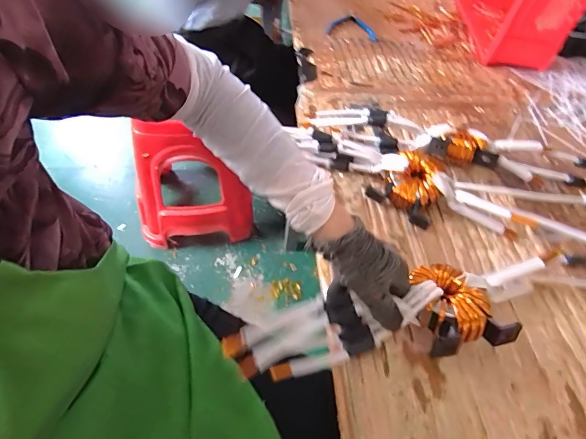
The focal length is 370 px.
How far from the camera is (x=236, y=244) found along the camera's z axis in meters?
1.322

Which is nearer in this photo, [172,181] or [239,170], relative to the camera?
[239,170]

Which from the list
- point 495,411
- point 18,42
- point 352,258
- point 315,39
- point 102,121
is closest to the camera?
point 18,42

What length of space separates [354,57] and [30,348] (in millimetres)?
764

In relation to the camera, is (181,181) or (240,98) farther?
(181,181)

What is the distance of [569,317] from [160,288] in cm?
50.8

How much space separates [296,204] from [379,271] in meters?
0.104

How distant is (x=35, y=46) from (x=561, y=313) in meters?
0.579

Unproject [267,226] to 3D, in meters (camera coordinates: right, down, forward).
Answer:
(-0.092, 0.022, 1.384)

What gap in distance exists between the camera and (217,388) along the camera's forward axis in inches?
17.13

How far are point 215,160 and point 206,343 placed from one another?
26.98 inches

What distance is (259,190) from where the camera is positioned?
39.4 cm

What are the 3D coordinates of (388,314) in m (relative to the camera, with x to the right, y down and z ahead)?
(0.095, 0.093, 0.375)

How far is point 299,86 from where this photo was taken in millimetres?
708

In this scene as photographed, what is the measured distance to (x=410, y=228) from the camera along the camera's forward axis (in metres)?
0.524

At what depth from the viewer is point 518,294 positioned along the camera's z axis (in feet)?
1.515

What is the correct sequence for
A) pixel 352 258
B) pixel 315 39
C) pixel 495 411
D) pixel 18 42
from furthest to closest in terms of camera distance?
pixel 315 39 → pixel 495 411 → pixel 352 258 → pixel 18 42

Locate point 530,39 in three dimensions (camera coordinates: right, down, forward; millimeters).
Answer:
(515, -390, 768)

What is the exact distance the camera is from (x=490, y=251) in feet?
1.670

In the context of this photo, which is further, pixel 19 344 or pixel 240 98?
pixel 240 98

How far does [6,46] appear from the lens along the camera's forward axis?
166 mm

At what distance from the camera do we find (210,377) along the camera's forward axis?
439 millimetres

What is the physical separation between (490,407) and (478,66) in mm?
712
